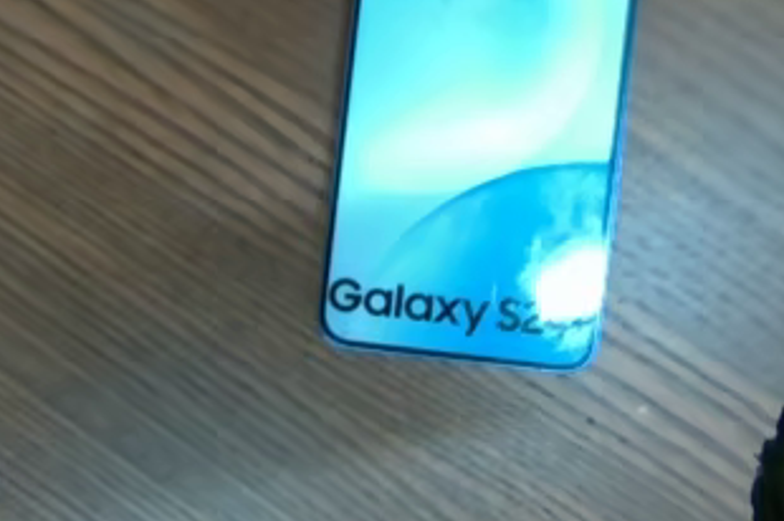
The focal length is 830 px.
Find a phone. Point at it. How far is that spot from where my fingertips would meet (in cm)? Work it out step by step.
Where the fingertips would meet: pixel (373, 461), depth ≈ 9.5 cm
Phone: pixel (476, 160), depth ≈ 22.1 cm
Forward = object depth - fingertip depth = 22.1 - 9.5 = 12.6 cm
Right of the fingertips ≈ 2.7 cm
Down from the fingertips ≈ -3.6 cm
Straight-line distance = √(forward² + right² + down²) = √(12.6² + 2.7² + (-3.6)²) = 13.4 cm
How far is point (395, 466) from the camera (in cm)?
23.2
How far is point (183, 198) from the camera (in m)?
0.232
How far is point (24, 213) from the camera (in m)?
0.232
